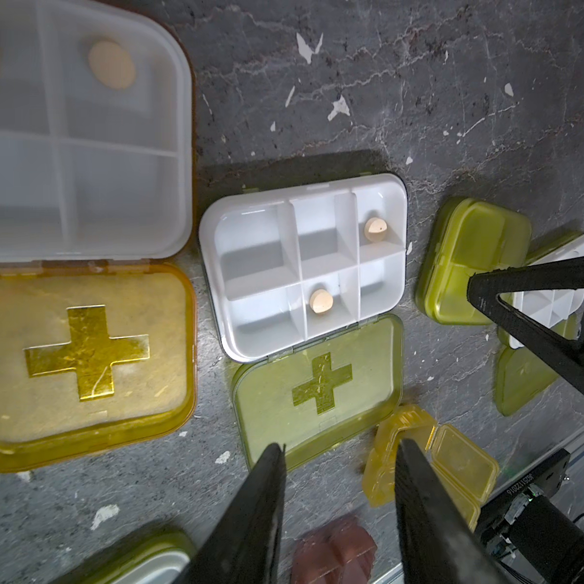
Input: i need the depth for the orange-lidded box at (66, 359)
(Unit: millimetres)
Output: about 116 millimeters
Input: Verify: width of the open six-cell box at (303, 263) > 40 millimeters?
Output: yes
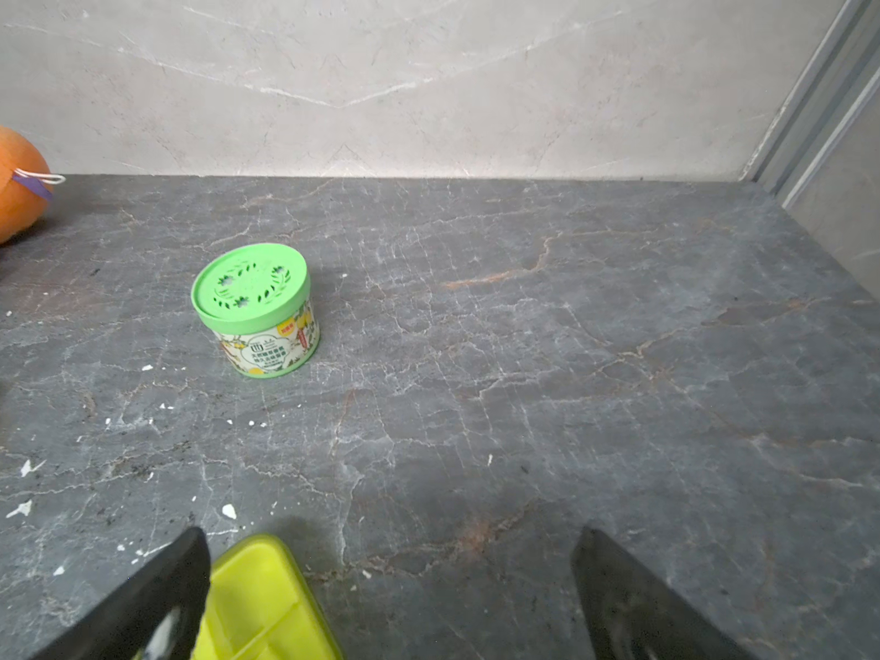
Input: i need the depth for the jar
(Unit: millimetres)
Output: about 208 millimeters
